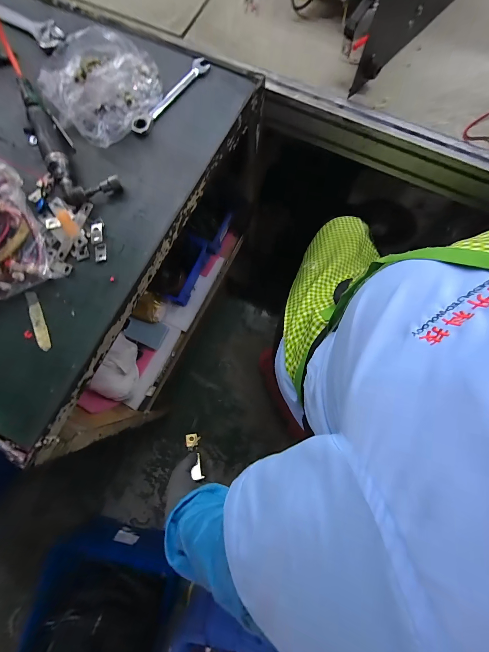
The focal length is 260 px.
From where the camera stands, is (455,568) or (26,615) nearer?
(455,568)

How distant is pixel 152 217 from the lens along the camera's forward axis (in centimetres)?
47.4

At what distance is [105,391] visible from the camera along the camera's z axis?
28.21 inches

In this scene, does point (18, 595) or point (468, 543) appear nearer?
point (468, 543)

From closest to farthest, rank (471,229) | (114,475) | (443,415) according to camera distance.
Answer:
(443,415) < (471,229) < (114,475)

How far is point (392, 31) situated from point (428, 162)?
23.5 centimetres

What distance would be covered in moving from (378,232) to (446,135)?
60.1 cm

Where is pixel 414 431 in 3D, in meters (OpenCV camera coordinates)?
(0.074, 0.046, 0.114)

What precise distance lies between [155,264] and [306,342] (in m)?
0.287

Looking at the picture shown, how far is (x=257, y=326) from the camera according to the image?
117.3 cm

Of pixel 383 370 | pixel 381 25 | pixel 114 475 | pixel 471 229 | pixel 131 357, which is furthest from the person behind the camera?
pixel 114 475

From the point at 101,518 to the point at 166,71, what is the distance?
1.438 m

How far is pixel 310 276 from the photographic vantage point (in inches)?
21.94

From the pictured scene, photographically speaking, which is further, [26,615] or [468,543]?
[26,615]

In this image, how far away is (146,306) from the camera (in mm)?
774

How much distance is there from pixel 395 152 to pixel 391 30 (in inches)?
7.68

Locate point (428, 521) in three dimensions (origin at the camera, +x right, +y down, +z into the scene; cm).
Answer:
(6.2, 6.6, 8.9)

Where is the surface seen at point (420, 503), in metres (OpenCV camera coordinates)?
(0.063, 0.064, 0.095)

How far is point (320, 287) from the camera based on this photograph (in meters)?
0.511

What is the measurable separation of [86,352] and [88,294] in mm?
97

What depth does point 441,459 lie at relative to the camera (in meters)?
0.099

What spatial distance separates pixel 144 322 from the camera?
31.75 inches

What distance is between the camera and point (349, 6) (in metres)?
0.510
